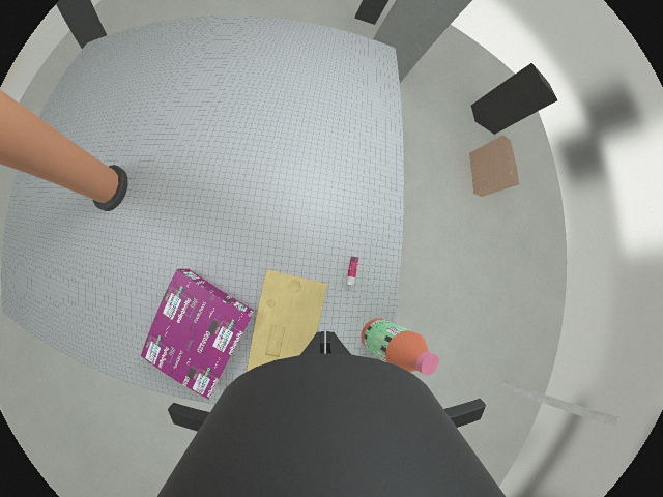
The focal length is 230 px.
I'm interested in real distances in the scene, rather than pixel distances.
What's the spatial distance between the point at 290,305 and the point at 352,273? 118 millimetres.
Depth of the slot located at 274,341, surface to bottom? 7 millimetres.
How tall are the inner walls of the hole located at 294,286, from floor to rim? 4 millimetres.
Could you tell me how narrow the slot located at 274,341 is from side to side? 24 millimetres.
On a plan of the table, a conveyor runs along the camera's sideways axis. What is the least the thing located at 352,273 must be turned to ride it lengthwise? 79°.
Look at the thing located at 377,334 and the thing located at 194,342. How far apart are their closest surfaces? 196 millimetres.
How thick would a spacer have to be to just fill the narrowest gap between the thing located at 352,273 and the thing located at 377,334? 77 millimetres.
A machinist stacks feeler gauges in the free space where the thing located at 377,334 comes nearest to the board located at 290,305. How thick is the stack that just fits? 85 millimetres.
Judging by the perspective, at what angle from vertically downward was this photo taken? 16°.
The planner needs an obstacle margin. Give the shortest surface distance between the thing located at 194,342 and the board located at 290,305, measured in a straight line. 6 millimetres.
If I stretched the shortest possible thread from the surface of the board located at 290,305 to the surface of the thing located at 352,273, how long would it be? 32 millimetres.
